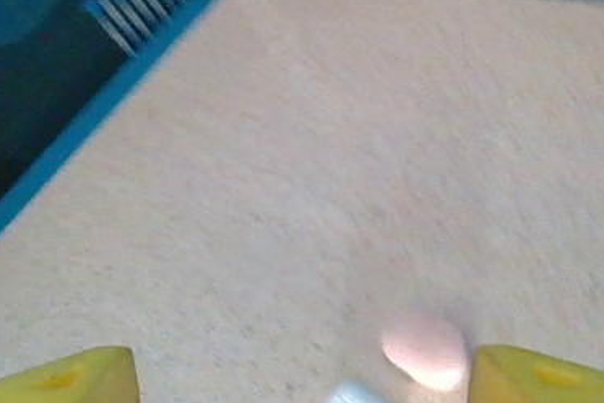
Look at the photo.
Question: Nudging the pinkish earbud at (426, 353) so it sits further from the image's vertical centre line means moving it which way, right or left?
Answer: Right

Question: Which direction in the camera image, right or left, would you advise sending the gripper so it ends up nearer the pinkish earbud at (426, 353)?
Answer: Right

